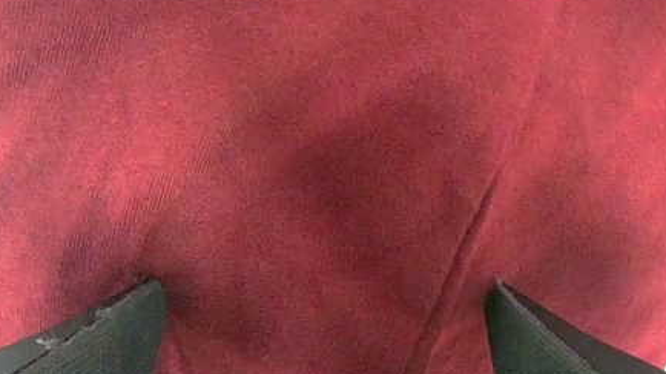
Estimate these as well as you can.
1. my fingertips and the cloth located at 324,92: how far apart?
5.0 cm
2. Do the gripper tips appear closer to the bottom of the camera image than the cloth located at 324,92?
yes
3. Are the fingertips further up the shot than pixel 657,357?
yes
